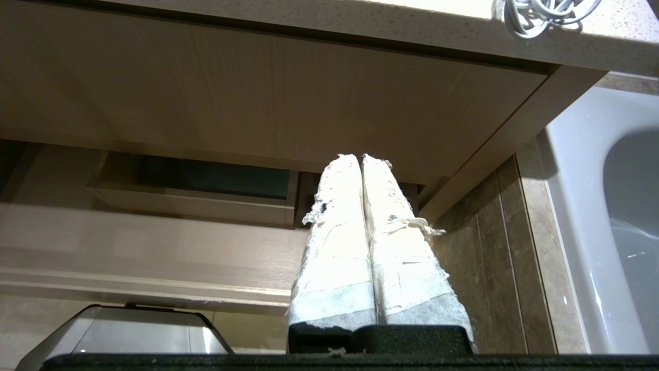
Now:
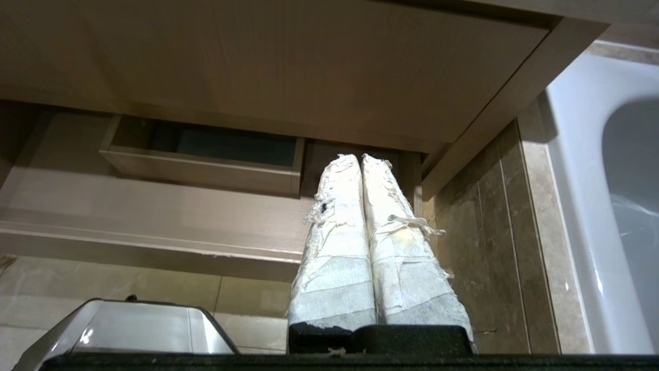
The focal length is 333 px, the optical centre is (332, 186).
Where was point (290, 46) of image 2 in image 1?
[279, 90]
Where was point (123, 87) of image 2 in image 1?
[108, 127]
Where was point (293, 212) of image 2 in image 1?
[288, 243]
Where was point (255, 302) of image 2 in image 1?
[249, 334]
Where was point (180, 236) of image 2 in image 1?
[170, 272]
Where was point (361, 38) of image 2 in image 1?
[353, 82]
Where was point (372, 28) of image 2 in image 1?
[364, 73]
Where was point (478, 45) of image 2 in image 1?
[474, 88]
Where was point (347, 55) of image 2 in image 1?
[339, 98]
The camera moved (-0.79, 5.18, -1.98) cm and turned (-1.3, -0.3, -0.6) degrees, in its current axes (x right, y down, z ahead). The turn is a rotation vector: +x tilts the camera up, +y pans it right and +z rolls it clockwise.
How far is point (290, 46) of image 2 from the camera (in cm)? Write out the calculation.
Same point in image 1: (279, 90)
Lens distortion: small
Corrected for the turn = (279, 90) rotated by (1.3, 0.3, 0.6) degrees = (281, 81)
Disparity in y = 81 - 46 = 35 px
Pixels from centre = 81 - 186 = -105 px
Depth = (focal length * move down - pixels from centre * move ahead) / disparity = (333 * 5.18 - (-105) * (-1.98)) / 35 = (1724.94 - 207.9) / 35 = 1517.04 / 35 = 43.3 cm
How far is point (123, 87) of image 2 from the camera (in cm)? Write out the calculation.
Same point in image 1: (108, 127)
Lens distortion: small
Corrected for the turn = (108, 127) rotated by (1.3, 0.3, 0.6) degrees = (110, 117)
Disparity in y = 117 - 87 = 30 px
Pixels from centre = 117 - 186 = -69 px
Depth = (focal length * move down - pixels from centre * move ahead) / disparity = (333 * 5.18 - (-69) * (-1.98)) / 30 = (1724.94 - 136.62) / 30 = 1588.32 / 30 = 52.9 cm
